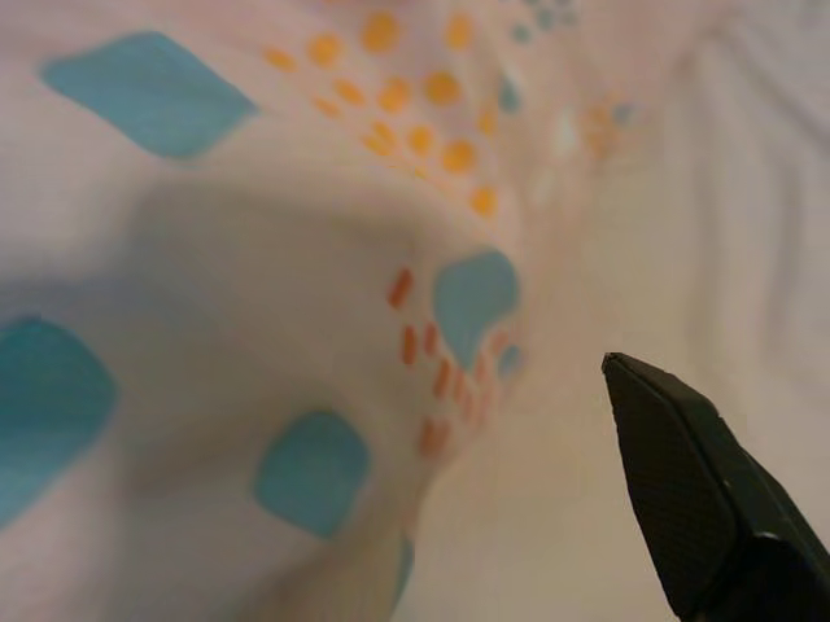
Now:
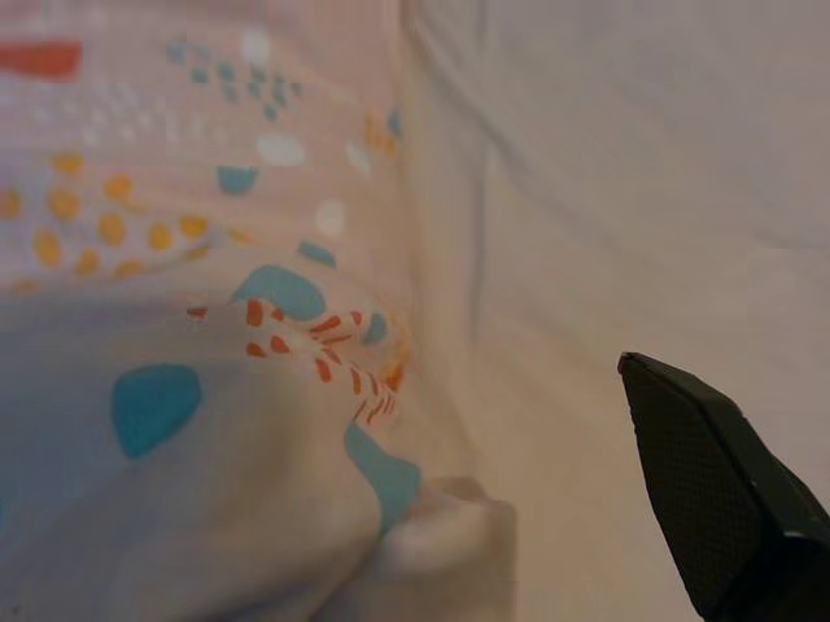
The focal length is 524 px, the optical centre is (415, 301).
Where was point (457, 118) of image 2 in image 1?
[761, 110]
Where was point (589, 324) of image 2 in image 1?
out of view
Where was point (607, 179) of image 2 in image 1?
out of view
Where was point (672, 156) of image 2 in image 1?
out of view
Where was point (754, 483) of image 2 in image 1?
on the gripper
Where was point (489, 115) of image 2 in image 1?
[801, 110]
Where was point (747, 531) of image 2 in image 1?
on the gripper
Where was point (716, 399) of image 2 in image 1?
on the gripper
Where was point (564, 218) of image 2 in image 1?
out of view
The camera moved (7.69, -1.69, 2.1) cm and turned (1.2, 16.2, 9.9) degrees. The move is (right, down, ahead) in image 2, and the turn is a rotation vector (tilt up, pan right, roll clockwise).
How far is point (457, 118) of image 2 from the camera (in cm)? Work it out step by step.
Match in image 1: (761, 110)
Lens distortion: small
With the camera's turn undone = (761, 110) rotated by (-1.2, -16.2, -9.9) degrees = (546, 107)
Shift in x = 546 - 457 = 89 px
Pixels from centre = 546 - 415 = 131 px
Depth = (focal length * move right - pixels from centre * move ahead) / shift = (524 * 7.69 - 131 * 2.1) / 89 = (4029.56 - 275.1) / 89 = 3754.46 / 89 = 42.2 cm
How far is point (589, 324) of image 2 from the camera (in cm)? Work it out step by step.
Match in image 1: out of view, so can't triangulate
Estimated depth ~ 33.5 cm
